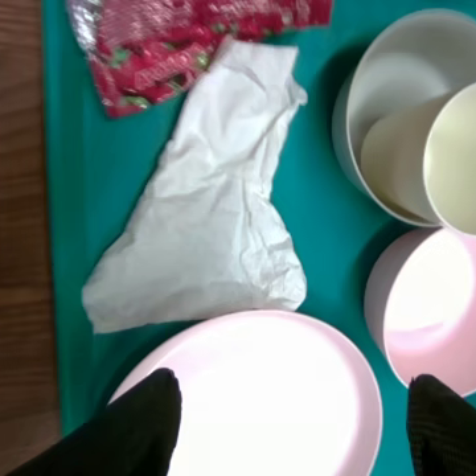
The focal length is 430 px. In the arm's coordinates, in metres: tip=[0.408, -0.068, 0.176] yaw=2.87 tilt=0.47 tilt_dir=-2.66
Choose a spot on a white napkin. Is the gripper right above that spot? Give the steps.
White napkin: pixel (198, 263)
Spot straight below the gripper: (196, 258)
Offset right in the image ≈ 0.001 m
Offset up in the image ≈ -0.004 m
Image right, in the arm's axes = (cos(yaw), sin(yaw)) = (cos(2.87), sin(2.87)) = (-0.963, 0.268)
Image up, in the arm's axes = (-sin(yaw), cos(yaw)) = (-0.268, -0.963)
Move = offset right * image right + offset up * image up = 0.001 * (-0.963, 0.268) + (-0.004) * (-0.268, -0.963) = (0.000, 0.004) m
Target = tip + move = (0.408, -0.068) + (0.000, 0.004) = (0.408, -0.064) m
Distance to move = sqrt(0.000^2 + 0.004^2) = 0.004 m
Lined up (within 0.02 m)? 0.004 < 0.02, so yes
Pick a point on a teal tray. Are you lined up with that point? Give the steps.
Teal tray: pixel (102, 150)
Spot straight below the gripper: (196, 258)
Offset right in the image ≈ -0.048 m
Offset up in the image ≈ 0.060 m
Image right, in the arm's axes = (cos(yaw), sin(yaw)) = (cos(2.87), sin(2.87)) = (-0.963, 0.268)
Image up, in the arm's axes = (-sin(yaw), cos(yaw)) = (-0.268, -0.963)
Move = offset right * image right + offset up * image up = -0.048 * (-0.963, 0.268) + 0.060 * (-0.268, -0.963) = (0.030, -0.071) m
Target = tip + move = (0.408, -0.068) + (0.030, -0.071) = (0.438, -0.139) m
Distance to move = sqrt(0.030^2 + (-0.071)^2) = 0.077 m
Lined up (within 0.02 m)? 0.077 >= 0.02, so no
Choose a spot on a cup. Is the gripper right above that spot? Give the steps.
Cup: pixel (458, 151)
Spot straight below the gripper: (196, 258)
Offset right in the image ≈ 0.117 m
Offset up in the image ≈ 0.060 m
Image right, in the arm's axes = (cos(yaw), sin(yaw)) = (cos(2.87), sin(2.87)) = (-0.963, 0.268)
Image up, in the arm's axes = (-sin(yaw), cos(yaw)) = (-0.268, -0.963)
Move = offset right * image right + offset up * image up = 0.117 * (-0.963, 0.268) + 0.060 * (-0.268, -0.963) = (-0.129, -0.026) m
Target = tip + move = (0.408, -0.068) + (-0.129, -0.026) = (0.279, -0.094) m
Distance to move = sqrt((-0.129)^2 + (-0.026)^2) = 0.132 m
Lined up (within 0.02 m)? 0.132 >= 0.02, so no
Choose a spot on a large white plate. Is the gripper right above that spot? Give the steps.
Large white plate: pixel (282, 417)
Spot straight below the gripper: (196, 258)
Offset right in the image ≈ 0.056 m
Offset up in the image ≈ -0.116 m
Image right, in the arm's axes = (cos(yaw), sin(yaw)) = (cos(2.87), sin(2.87)) = (-0.963, 0.268)
Image up, in the arm's axes = (-sin(yaw), cos(yaw)) = (-0.268, -0.963)
Move = offset right * image right + offset up * image up = 0.056 * (-0.963, 0.268) + (-0.116) * (-0.268, -0.963) = (-0.023, 0.127) m
Target = tip + move = (0.408, -0.068) + (-0.023, 0.127) = (0.385, 0.059) m
Distance to move = sqrt((-0.023)^2 + 0.127^2) = 0.129 m
Lined up (within 0.02 m)? 0.129 >= 0.02, so no
